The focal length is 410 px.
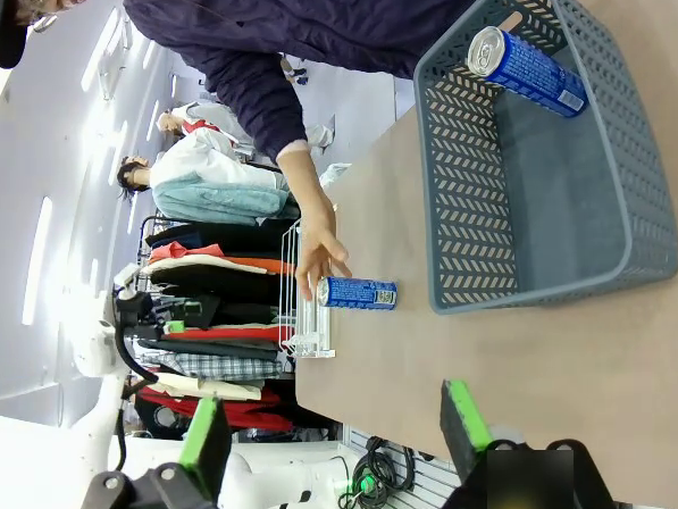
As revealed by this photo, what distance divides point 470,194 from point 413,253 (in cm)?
24.2

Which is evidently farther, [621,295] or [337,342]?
[337,342]

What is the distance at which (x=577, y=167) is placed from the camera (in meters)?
0.41

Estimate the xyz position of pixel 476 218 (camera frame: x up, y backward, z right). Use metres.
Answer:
(0.045, -0.497, 0.171)

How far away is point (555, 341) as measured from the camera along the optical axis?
464mm

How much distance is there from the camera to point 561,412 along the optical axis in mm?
427

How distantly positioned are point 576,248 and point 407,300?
38.6 cm

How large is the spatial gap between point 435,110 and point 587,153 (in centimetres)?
19.5

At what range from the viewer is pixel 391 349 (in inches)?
30.80

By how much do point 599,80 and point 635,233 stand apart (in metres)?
0.13

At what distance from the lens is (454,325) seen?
0.66 m

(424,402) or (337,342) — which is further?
(337,342)

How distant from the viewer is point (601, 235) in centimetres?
38.0

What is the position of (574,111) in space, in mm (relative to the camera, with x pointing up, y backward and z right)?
(163, -401, 267)

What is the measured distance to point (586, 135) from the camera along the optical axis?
0.40 m

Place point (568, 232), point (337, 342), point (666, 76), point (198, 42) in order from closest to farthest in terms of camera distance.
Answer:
point (666, 76) < point (568, 232) < point (198, 42) < point (337, 342)

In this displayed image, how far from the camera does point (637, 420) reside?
1.021 ft

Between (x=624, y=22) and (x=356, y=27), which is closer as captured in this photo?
(x=624, y=22)

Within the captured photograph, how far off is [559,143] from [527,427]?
1.211 ft

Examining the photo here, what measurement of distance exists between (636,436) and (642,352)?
86 mm

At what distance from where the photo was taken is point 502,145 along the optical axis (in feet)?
1.74

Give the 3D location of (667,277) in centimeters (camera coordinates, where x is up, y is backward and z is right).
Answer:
(-2.0, -29.6, 30.2)

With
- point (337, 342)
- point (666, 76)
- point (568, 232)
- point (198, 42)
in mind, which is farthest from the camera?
point (337, 342)
